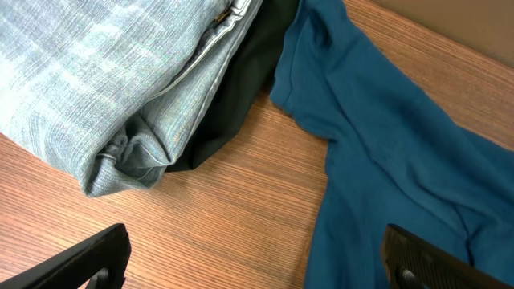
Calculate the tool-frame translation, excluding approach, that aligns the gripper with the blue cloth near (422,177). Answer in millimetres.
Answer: 183 mm right, 85 mm down.
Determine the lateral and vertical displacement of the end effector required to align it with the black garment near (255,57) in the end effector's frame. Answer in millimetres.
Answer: 1 mm left, 38 mm up.
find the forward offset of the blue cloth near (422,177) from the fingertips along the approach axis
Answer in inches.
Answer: About 6.7 in.
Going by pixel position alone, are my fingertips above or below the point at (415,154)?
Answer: Below.
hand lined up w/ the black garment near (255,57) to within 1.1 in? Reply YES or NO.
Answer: NO.
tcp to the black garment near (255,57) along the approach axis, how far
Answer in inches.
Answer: About 7.4 in.
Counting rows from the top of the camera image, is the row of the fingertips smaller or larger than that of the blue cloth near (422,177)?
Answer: Larger.
